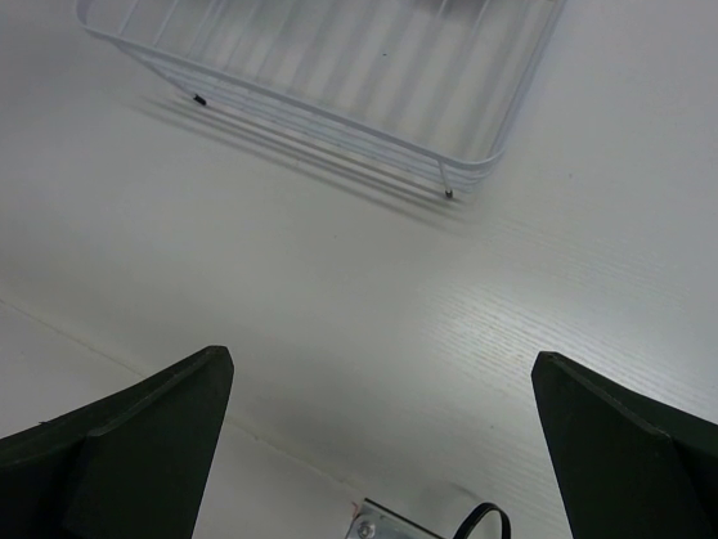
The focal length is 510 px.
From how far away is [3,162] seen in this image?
1.562 ft

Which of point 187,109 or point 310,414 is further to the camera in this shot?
point 187,109

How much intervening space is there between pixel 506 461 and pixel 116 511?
12.13 inches

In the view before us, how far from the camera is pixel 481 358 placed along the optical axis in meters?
0.36

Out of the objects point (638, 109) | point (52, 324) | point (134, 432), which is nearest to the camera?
point (134, 432)

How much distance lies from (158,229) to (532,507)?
0.36 metres

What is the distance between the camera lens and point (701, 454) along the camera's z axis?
0.231 feet

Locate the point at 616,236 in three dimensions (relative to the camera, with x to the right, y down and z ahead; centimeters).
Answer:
(19.2, -2.5, 36.5)

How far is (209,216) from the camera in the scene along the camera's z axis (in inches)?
16.79

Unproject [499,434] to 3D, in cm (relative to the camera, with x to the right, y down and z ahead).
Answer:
(10.0, 11.7, 34.8)

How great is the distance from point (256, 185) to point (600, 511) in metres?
0.37

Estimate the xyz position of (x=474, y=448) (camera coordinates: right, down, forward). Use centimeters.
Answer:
(8.2, 12.7, 34.9)

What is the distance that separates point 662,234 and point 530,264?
98mm

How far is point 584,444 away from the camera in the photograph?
10.8 centimetres

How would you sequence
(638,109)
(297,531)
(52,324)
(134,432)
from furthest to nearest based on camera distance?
(52,324)
(638,109)
(297,531)
(134,432)

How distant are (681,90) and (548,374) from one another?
358 mm

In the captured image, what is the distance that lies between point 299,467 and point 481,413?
138mm

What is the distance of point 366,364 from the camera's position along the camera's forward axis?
0.38m

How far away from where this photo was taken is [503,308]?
0.37 metres

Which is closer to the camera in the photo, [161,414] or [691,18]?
[161,414]

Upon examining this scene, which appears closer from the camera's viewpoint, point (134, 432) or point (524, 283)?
point (134, 432)

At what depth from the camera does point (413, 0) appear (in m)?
0.44

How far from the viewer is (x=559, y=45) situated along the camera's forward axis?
1.332ft
